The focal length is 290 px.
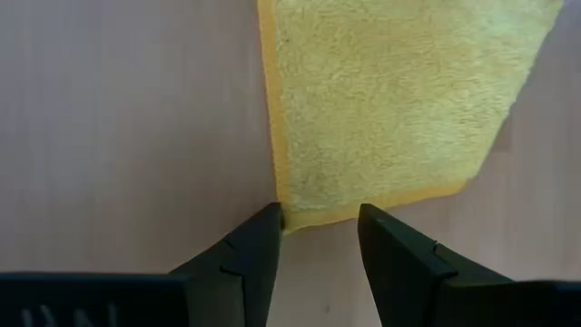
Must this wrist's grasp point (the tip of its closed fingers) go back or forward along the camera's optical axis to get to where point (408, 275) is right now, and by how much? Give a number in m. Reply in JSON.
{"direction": "back", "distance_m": 0.043}

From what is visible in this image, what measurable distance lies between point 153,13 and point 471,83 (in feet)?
0.455

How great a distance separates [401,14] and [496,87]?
65 millimetres

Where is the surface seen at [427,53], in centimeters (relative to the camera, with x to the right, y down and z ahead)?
(5.9, -5.0, 12.9)

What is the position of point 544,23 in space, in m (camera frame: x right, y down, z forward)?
(0.141, -0.080, 0.163)

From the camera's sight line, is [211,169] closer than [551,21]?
Yes

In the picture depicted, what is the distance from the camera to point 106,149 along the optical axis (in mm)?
93

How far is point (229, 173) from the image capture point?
0.347 ft

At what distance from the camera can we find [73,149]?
9.0cm

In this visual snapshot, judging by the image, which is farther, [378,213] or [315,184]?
[315,184]

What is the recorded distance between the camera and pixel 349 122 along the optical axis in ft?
0.386

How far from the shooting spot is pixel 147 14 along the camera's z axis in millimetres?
97

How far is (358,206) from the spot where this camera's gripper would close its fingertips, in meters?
0.021

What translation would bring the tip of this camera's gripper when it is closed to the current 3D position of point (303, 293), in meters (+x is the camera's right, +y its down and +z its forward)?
(-0.006, 0.031, 0.006)

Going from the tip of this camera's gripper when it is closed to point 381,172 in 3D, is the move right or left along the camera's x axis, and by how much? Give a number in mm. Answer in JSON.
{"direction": "right", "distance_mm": 27}

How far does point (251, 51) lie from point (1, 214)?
92 millimetres

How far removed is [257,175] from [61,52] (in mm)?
72

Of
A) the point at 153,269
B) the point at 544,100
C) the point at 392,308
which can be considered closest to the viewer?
the point at 392,308

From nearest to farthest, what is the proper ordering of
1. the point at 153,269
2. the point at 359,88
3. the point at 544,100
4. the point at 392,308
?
the point at 392,308 → the point at 153,269 → the point at 359,88 → the point at 544,100

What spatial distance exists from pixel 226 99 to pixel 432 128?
9.1cm

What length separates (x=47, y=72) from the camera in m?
0.087

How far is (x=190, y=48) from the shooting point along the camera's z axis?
101 millimetres

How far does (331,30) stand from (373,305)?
0.378 feet

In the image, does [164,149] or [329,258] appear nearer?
[164,149]

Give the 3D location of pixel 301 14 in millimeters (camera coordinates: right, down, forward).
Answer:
(3, -58, 111)

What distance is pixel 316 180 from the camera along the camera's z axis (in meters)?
0.114

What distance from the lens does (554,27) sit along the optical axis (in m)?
0.168
